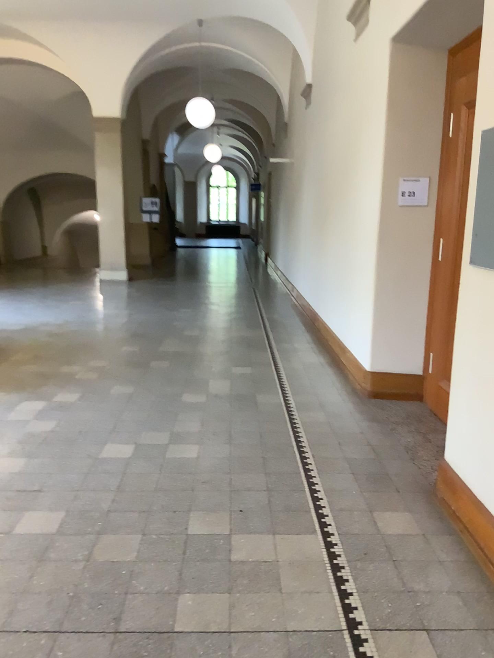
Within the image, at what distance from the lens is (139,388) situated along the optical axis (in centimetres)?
443

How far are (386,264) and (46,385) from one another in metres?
2.89

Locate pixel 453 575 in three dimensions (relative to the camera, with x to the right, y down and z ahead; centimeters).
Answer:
(84, 103, 222)

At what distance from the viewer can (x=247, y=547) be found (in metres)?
2.39

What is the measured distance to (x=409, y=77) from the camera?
158 inches

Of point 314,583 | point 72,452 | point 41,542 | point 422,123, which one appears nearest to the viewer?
point 314,583

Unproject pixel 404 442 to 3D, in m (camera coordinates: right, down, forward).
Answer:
(1.02, 0.78, 3.52)

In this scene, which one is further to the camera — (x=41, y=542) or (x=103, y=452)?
(x=103, y=452)

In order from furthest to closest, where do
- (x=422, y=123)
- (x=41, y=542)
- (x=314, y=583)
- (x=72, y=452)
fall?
(x=422, y=123) > (x=72, y=452) > (x=41, y=542) > (x=314, y=583)

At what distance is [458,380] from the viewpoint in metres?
2.66

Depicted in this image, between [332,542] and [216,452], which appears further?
[216,452]

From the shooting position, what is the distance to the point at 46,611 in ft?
6.57

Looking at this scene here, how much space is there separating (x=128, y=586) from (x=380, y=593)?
3.22 feet

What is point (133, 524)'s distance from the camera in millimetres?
2553

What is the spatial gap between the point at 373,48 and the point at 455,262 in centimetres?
180

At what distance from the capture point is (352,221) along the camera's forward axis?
4.73 m

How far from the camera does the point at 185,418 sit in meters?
3.84

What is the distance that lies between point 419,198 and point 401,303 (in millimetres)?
818

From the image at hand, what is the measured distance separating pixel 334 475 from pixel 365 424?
0.84 m

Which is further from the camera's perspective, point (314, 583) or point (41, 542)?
point (41, 542)

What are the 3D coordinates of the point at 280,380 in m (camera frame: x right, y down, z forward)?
(0.29, 0.50, 4.65)

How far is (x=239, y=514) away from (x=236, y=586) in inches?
21.0

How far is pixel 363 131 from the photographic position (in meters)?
4.51
